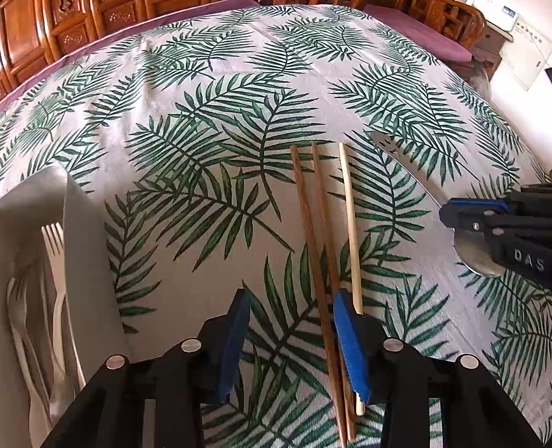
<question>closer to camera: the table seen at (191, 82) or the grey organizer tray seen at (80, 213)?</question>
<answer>The grey organizer tray.</answer>
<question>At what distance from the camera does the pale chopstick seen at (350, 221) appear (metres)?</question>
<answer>0.167 m.</answer>
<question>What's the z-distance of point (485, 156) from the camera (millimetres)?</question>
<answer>221 mm.</answer>
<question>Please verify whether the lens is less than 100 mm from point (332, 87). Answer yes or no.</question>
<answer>No.</answer>
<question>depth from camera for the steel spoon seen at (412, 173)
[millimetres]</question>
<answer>196 mm.</answer>
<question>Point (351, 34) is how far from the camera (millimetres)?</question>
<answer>349 mm.</answer>
